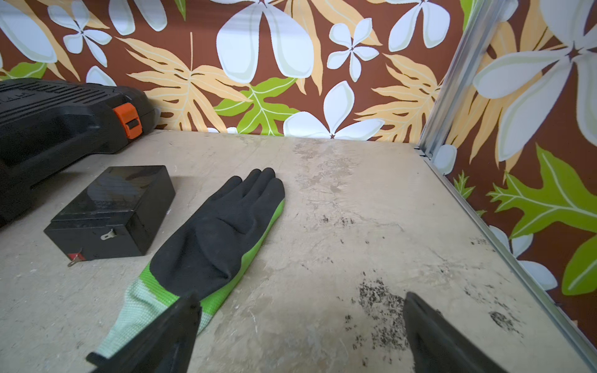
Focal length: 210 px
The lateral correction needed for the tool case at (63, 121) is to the left.
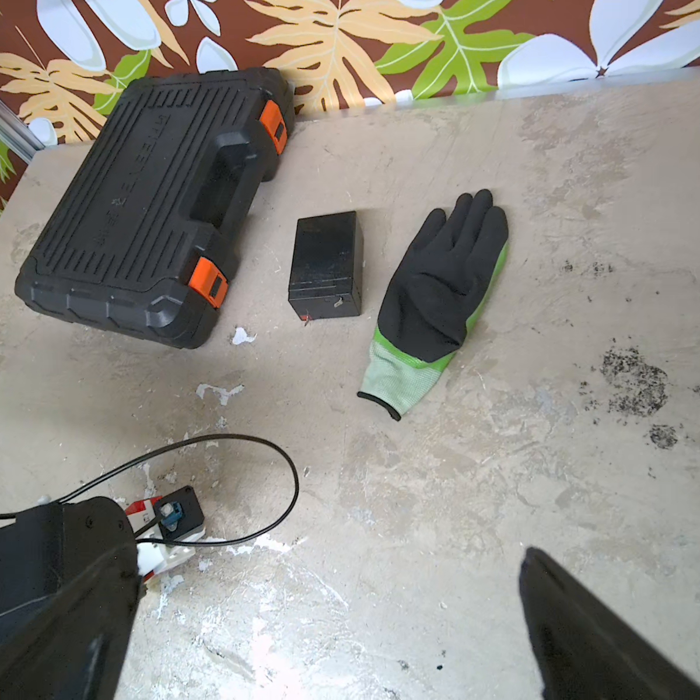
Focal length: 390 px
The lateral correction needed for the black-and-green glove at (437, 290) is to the right.
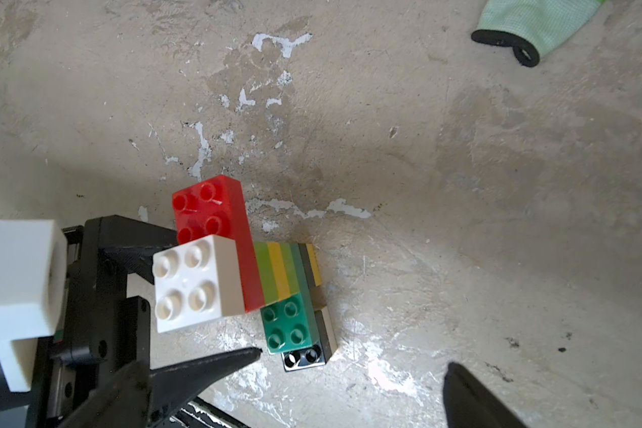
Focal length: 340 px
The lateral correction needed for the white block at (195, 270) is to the left.
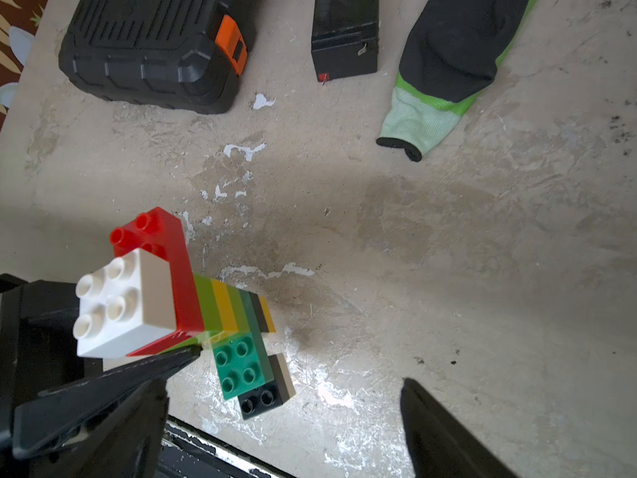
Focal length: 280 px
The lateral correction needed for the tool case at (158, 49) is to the left.
